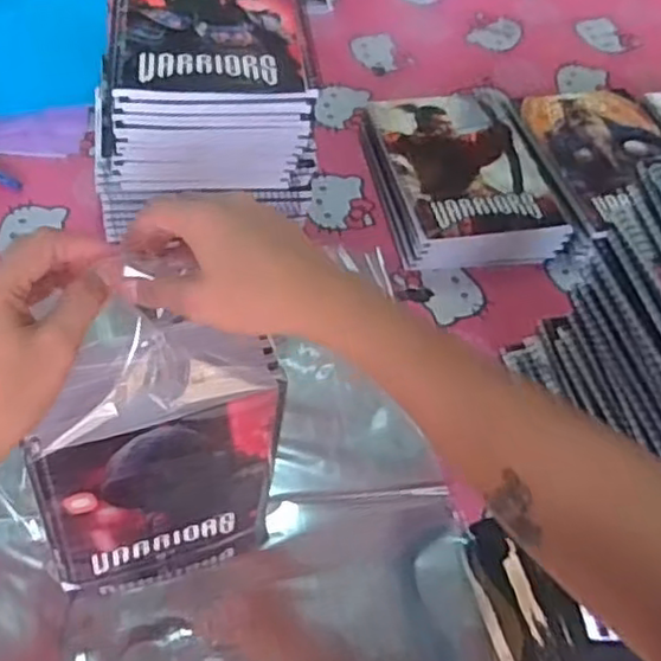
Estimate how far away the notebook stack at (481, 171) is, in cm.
82.5
